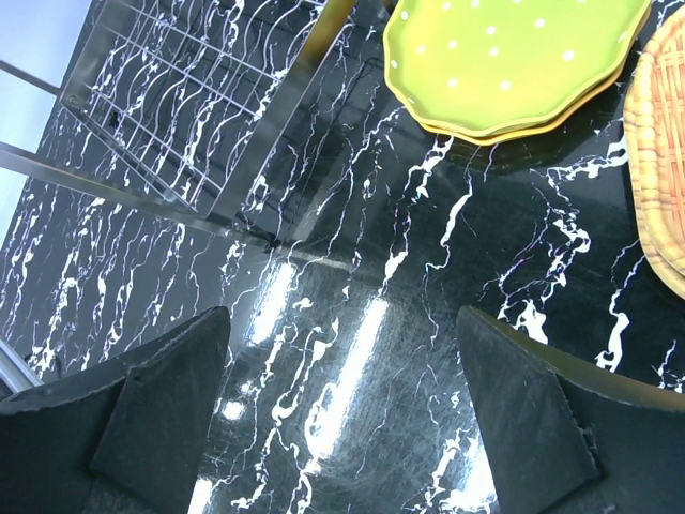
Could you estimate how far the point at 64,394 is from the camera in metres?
0.073

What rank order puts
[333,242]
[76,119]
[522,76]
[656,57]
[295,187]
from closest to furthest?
[656,57], [522,76], [333,242], [295,187], [76,119]

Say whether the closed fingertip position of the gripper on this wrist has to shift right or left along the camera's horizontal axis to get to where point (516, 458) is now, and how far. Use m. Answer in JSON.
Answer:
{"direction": "right", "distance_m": 0.042}

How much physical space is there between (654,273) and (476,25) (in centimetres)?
23.8

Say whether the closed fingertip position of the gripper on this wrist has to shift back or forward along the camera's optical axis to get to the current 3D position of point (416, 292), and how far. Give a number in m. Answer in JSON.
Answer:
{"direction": "forward", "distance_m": 0.215}

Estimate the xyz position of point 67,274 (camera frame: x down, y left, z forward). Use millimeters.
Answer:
(20, 421, 627)

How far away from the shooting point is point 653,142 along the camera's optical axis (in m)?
0.264

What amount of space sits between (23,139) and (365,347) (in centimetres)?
78.3

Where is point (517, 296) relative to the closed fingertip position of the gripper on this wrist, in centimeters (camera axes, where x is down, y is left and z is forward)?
(0.7, -13.5, 17.6)

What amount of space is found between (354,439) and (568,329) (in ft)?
0.658

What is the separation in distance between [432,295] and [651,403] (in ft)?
0.972

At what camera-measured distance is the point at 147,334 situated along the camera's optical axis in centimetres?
52.2

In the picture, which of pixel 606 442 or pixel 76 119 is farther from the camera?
pixel 76 119

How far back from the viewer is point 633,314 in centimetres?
28.7

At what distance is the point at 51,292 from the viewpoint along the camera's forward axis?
0.642 meters

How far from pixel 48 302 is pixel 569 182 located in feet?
2.364

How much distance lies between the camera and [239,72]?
1.691 feet

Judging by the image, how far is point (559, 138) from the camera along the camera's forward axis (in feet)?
1.075

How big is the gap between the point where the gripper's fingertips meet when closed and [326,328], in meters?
0.256

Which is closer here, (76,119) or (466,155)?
(466,155)

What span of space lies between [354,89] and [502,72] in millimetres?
155

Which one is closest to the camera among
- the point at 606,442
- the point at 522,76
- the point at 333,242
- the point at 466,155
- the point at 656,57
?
the point at 606,442

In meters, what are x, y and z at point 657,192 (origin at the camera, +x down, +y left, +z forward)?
(-0.043, -0.195, 0.260)

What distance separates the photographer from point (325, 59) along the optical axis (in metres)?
0.452

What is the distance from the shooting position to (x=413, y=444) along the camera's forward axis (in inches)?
13.59

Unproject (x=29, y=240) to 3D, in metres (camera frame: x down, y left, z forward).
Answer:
(-0.036, 0.536, 0.700)

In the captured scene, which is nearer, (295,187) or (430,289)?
(430,289)
